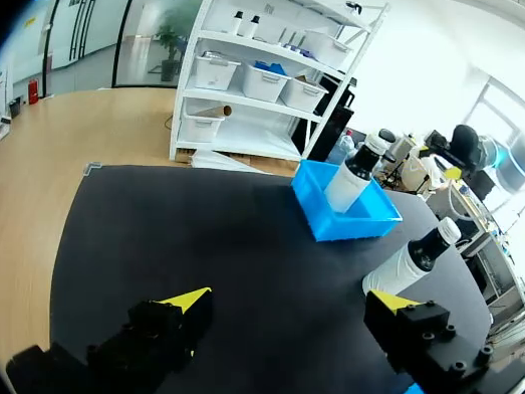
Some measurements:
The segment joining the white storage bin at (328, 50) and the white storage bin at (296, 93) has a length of 41.9 cm.
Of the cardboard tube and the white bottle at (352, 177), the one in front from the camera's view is the white bottle.
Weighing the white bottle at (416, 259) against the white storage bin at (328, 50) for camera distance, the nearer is the white bottle.
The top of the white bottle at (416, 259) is 19.1 cm above the work surface.
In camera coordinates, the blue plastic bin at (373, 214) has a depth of 52.1 cm.
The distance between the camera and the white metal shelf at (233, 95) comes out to 121.7 cm.
